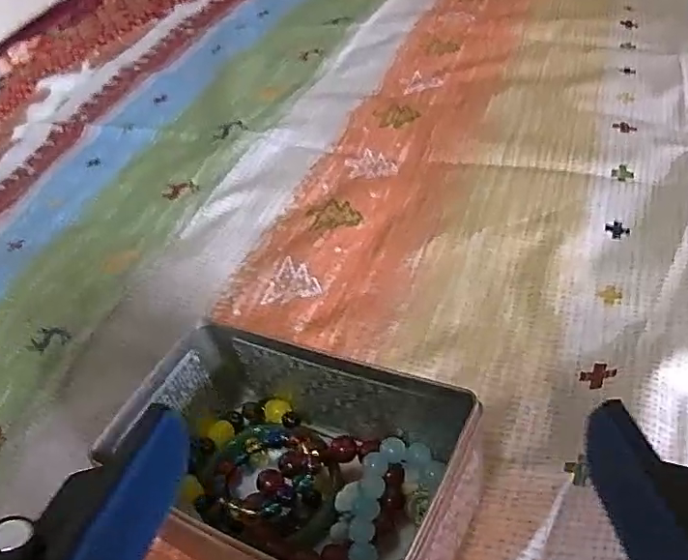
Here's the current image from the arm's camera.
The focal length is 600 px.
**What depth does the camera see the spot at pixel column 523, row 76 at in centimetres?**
50.8

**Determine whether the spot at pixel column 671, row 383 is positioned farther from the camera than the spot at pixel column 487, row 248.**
Nope

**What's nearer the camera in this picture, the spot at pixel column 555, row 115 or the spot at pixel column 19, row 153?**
spot at pixel column 555, row 115

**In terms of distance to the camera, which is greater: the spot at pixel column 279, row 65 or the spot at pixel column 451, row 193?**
spot at pixel column 279, row 65

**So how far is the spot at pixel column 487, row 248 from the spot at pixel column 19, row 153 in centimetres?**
53.3

